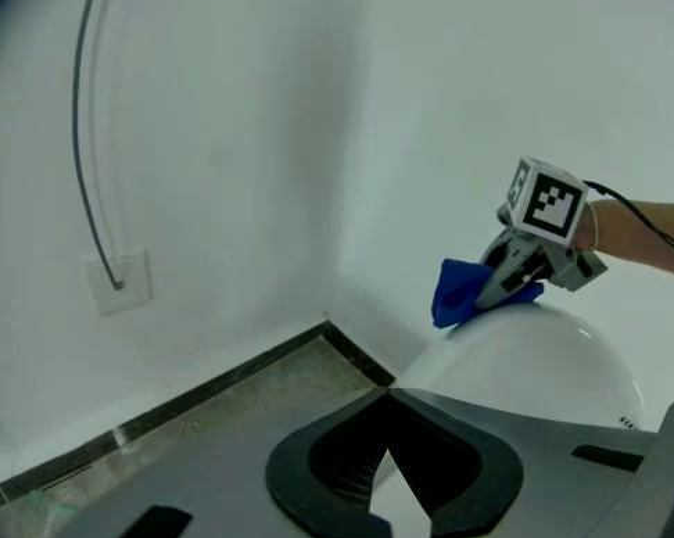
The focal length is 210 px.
Operator: Range to pixel x=225, y=388?
Robot: 521 millimeters
Operator: What depth does the camera see pixel x=547, y=240 at?
Robot: 142 millimeters
Operator: Can you tell me which is farther away, pixel x=325, y=319 or pixel x=370, y=179?
Robot: pixel x=325, y=319
Operator: Can you estimate how far pixel x=253, y=233 is from pixel x=325, y=319?
Robot: 505 millimeters
Operator: I'm wondering how far pixel x=344, y=215 is from pixel x=547, y=240.
Robot: 476 millimeters
Operator: Could you estimate how far pixel x=344, y=215 is from the camera?
Robot: 567 millimeters
Operator: Next: pixel x=253, y=233 or pixel x=416, y=178, which is closer to the camera?
Robot: pixel x=253, y=233
